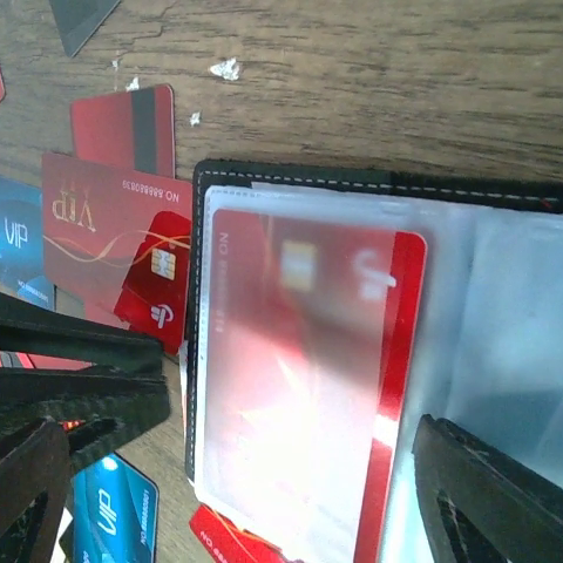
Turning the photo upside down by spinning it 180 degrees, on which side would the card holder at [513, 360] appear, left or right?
left

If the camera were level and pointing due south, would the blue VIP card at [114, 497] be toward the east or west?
east

